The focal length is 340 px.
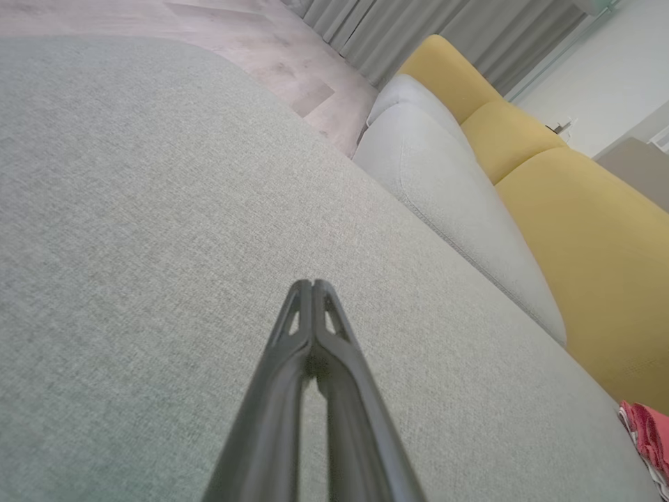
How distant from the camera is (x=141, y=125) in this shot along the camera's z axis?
0.21 meters

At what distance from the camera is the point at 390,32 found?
320.3cm

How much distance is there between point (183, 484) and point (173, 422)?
0.02 m

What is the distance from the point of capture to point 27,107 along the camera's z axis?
17.0cm

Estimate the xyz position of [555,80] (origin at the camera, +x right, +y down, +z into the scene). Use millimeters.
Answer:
(1653, -1280, 2653)

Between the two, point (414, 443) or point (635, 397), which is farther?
point (635, 397)

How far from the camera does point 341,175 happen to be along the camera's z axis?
1.202 ft

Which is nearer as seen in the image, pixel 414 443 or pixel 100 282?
pixel 100 282

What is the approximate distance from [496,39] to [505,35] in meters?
0.08

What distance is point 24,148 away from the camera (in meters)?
0.15

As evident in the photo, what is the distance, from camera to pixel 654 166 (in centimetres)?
140.6

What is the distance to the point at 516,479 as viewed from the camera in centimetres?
22.8

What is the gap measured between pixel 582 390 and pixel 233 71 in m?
0.57

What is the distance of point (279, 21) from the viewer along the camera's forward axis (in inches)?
100.54

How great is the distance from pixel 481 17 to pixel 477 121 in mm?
1365

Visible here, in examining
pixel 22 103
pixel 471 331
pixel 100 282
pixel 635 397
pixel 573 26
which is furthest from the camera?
pixel 573 26

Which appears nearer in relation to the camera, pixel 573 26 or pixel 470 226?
pixel 470 226

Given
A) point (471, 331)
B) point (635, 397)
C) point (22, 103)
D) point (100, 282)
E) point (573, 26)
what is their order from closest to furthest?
point (100, 282), point (22, 103), point (471, 331), point (635, 397), point (573, 26)

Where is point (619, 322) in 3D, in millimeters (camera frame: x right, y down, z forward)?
(623, 157, 758)

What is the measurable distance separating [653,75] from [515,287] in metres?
1.87

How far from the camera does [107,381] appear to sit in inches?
4.68

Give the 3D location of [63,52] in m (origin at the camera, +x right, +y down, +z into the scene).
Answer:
(-0.190, -0.140, 0.224)

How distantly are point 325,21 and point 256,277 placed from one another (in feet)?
12.22
